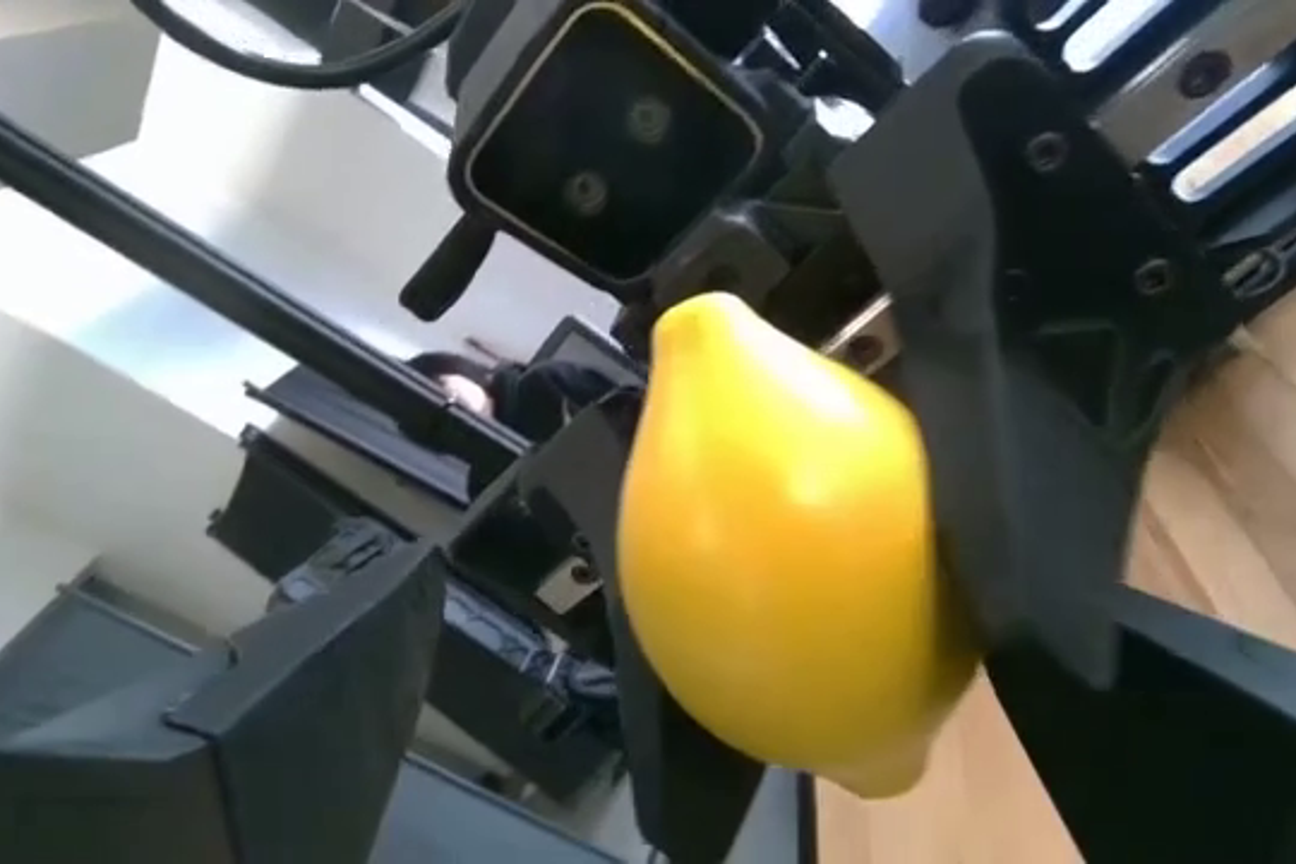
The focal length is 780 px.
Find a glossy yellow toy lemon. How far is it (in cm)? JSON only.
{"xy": [798, 615], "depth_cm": 8.0}
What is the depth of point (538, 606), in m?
0.185
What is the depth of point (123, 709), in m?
0.060
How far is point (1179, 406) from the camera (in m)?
0.499
